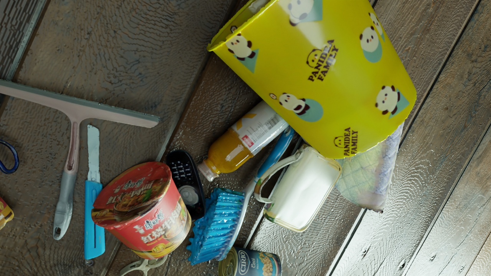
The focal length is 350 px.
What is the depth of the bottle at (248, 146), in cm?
63.4
